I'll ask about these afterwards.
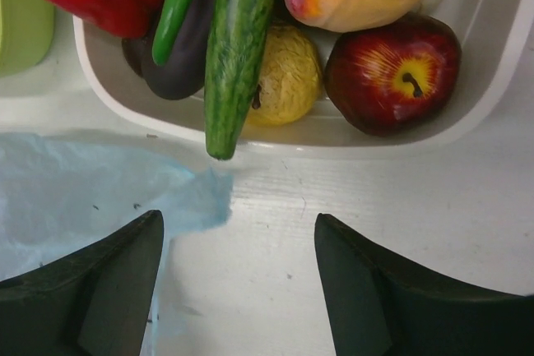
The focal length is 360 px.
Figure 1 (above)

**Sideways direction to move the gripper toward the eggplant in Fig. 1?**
Left.

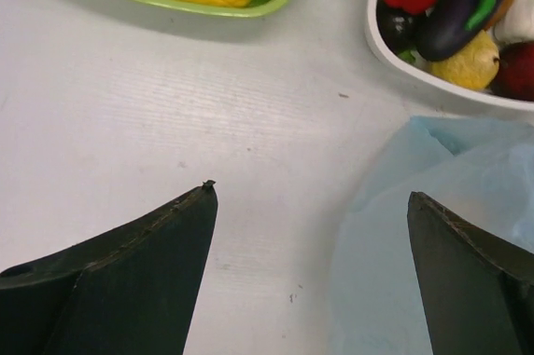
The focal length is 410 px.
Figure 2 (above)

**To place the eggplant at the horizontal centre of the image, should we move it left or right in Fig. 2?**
Left.

